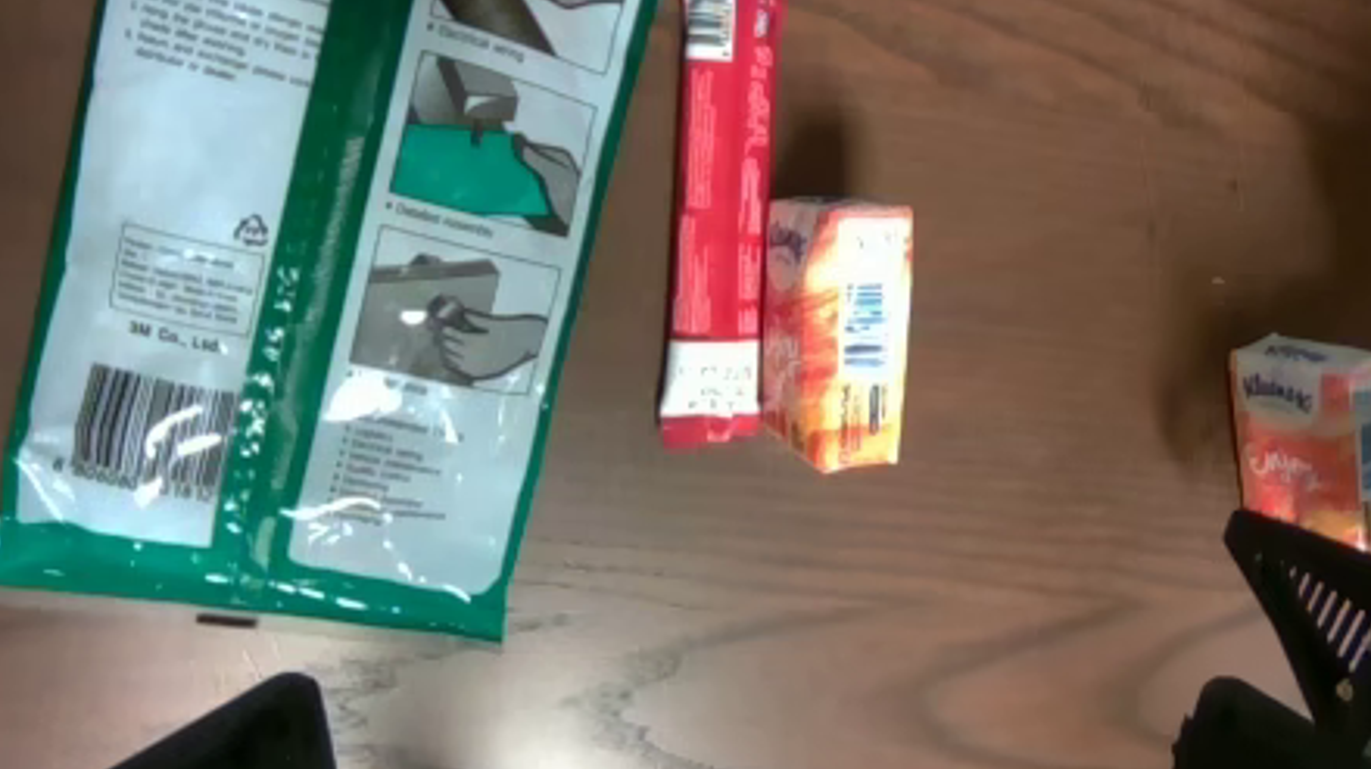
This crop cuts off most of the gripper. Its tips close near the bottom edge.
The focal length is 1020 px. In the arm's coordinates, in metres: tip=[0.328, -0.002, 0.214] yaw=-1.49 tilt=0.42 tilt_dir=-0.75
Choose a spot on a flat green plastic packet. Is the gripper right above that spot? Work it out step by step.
Flat green plastic packet: pixel (288, 188)
Spot straight below the gripper: (514, 368)
Offset right in the picture ≈ -0.056 m
Offset up in the picture ≈ 0.050 m
Picture right, in the arm's axes = (cos(yaw), sin(yaw)) = (cos(-1.49), sin(-1.49)) = (0.081, -0.997)
Picture up, in the arm's axes = (-sin(yaw), cos(yaw)) = (0.997, 0.081)
Move = offset right · picture right + offset up · picture up = -0.056 · (0.081, -0.997) + 0.050 · (0.997, 0.081) = (0.045, 0.060) m
Target = tip + move = (0.328, -0.002) + (0.045, 0.060) = (0.373, 0.058) m
Length of the move = √(0.045² + 0.060²) = 0.075 m
Lined up (within 0.02 m)? 0.075 ≥ 0.02, so no
